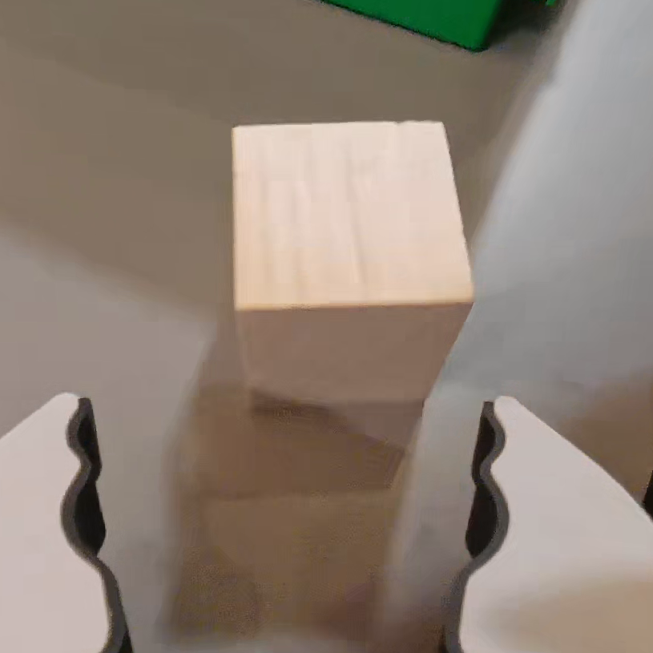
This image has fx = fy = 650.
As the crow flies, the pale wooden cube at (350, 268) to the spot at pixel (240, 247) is 2.4 cm.
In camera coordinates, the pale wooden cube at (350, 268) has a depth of 14.2 cm.
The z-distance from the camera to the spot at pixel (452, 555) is 15.9 cm.
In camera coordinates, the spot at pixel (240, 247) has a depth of 14.3 cm.
